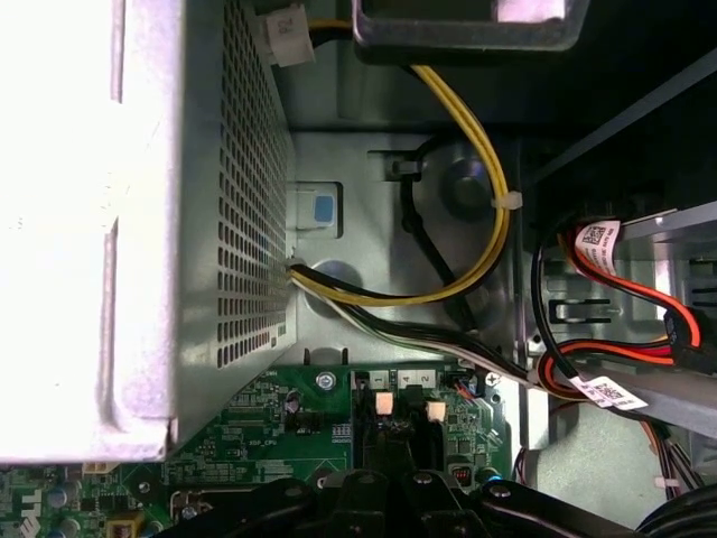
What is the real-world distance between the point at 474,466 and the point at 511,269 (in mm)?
90

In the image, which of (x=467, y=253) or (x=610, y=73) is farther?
(x=467, y=253)

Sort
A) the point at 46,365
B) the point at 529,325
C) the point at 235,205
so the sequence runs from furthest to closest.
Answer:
1. the point at 529,325
2. the point at 235,205
3. the point at 46,365

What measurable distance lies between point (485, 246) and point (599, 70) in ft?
0.284

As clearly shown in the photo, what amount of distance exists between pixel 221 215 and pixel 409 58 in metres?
0.039

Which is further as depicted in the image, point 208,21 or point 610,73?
point 610,73

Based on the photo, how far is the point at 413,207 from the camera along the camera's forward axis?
210 mm

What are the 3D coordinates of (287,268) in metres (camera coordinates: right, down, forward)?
(-0.027, -0.003, 0.172)

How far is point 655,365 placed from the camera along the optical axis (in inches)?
5.57

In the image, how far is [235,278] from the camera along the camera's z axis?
0.085 meters

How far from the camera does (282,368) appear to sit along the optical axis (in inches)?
7.62

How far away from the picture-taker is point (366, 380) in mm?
189

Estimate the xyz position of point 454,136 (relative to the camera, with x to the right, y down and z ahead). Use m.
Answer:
(0.046, -0.066, 0.212)

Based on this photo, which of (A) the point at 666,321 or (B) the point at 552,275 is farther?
(B) the point at 552,275

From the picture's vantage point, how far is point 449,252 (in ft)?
0.688

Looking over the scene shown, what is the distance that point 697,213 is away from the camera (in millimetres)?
113

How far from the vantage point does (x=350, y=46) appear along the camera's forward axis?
0.134m

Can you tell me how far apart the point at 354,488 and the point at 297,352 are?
101mm

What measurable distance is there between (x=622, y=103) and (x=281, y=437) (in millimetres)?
194

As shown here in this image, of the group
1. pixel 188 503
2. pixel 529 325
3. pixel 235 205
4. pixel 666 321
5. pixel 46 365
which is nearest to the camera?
pixel 46 365

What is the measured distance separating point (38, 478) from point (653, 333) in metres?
0.281

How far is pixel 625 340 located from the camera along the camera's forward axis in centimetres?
20.7

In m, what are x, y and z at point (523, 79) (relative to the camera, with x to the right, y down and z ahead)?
(0.059, -0.069, 0.155)
